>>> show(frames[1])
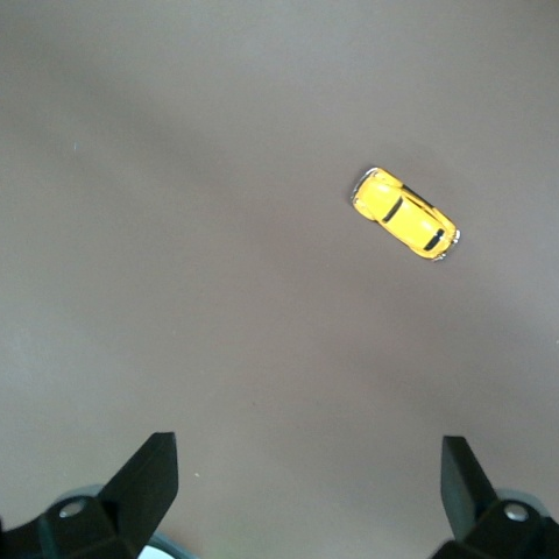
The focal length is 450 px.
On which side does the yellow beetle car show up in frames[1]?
right
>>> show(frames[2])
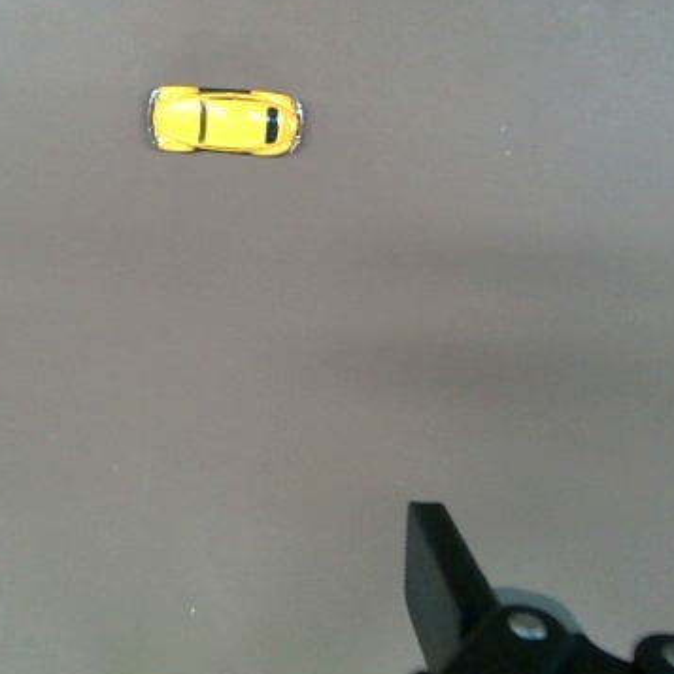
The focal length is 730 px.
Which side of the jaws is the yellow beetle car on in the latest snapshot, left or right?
left
